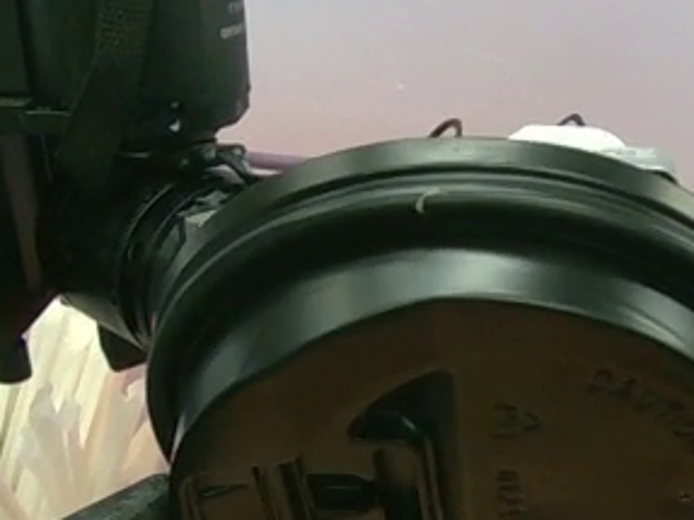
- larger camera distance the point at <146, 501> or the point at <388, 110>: point at <388, 110>
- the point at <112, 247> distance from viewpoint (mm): 290
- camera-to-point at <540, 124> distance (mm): 805
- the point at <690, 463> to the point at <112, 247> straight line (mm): 201
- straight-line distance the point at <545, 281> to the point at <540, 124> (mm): 719
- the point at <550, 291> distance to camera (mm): 106
